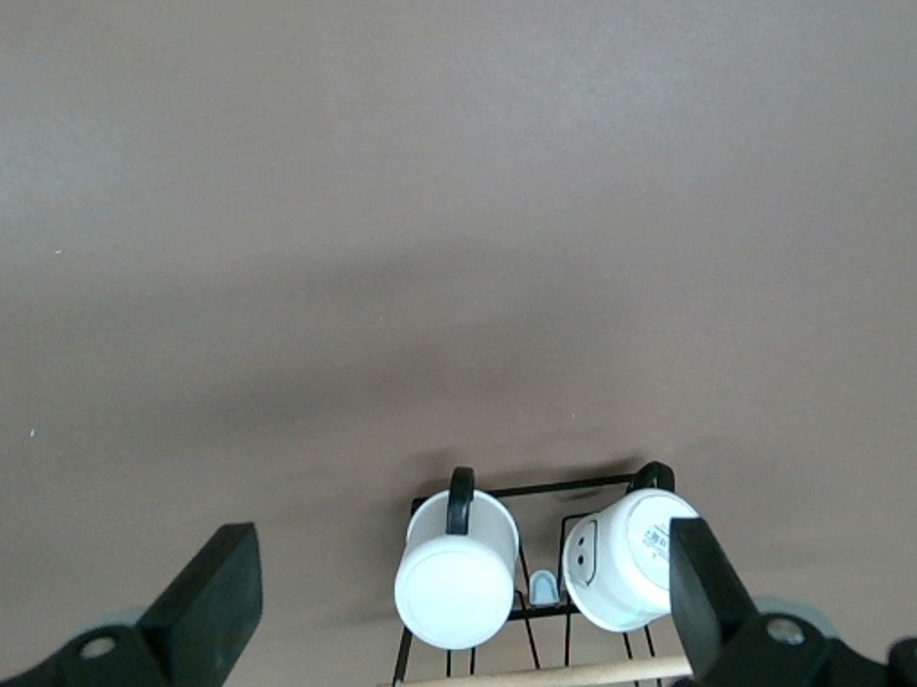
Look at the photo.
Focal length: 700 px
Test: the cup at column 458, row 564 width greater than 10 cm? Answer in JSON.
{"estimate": false}
